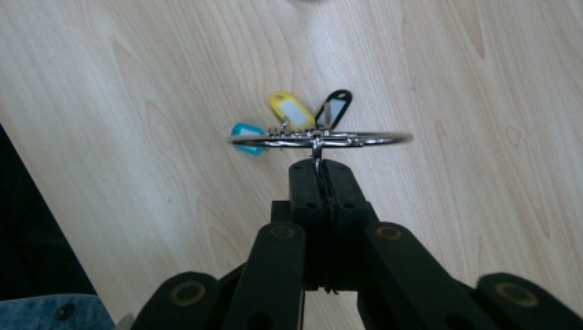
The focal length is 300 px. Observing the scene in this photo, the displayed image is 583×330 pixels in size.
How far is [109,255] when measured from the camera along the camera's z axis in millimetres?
279

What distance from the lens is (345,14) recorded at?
0.245m

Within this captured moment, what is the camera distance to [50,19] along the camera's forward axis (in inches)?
9.73

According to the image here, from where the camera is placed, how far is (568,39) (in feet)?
0.808

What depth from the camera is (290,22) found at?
0.246 metres

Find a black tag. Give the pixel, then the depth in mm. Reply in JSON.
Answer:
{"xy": [333, 105], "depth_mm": 253}

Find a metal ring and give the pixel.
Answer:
(325, 140)

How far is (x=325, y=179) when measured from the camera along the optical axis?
0.354 feet

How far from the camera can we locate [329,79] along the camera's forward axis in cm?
25.3

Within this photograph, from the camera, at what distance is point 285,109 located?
0.257 metres

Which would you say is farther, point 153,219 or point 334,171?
point 153,219

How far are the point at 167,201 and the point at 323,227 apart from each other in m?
0.224

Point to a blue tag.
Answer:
[245,134]

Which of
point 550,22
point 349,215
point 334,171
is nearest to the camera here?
point 349,215

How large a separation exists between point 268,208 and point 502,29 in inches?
9.77

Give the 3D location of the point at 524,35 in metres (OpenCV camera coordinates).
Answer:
(0.194, -0.108, 0.246)

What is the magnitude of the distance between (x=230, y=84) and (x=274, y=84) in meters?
0.037

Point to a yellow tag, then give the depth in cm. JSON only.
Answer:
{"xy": [289, 112], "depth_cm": 25.7}

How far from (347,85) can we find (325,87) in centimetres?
1.9

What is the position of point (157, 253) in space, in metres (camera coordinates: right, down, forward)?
(-0.124, 0.083, 0.277)

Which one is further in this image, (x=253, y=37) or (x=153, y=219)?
(x=153, y=219)
